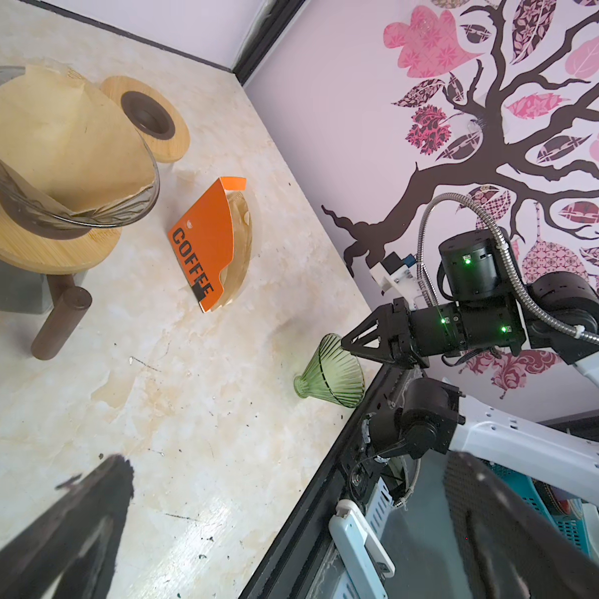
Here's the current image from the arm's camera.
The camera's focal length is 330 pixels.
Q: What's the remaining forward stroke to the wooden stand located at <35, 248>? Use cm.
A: about 14.9 cm
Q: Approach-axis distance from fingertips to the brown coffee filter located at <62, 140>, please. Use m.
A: about 0.189 m
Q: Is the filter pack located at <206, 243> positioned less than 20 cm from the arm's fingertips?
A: no
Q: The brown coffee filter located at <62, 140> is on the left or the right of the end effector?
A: left
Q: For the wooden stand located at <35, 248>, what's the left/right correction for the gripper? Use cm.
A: 16.5 cm left
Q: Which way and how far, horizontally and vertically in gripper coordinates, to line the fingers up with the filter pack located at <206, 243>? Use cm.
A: 9.2 cm left and 5.3 cm down
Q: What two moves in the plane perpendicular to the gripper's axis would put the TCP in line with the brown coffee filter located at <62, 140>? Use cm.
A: 15.3 cm left and 6.8 cm up
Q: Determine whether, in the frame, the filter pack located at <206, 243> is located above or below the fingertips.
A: above
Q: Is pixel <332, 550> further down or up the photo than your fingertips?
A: down
